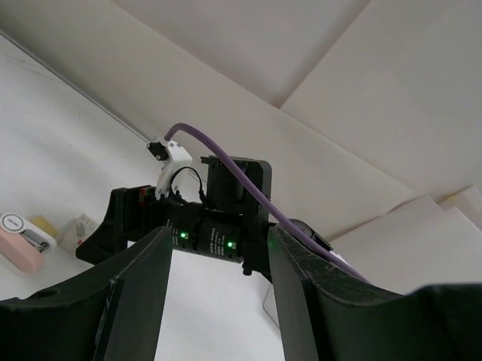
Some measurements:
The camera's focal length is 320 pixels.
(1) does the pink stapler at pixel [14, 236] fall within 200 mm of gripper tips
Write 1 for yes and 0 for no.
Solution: 0
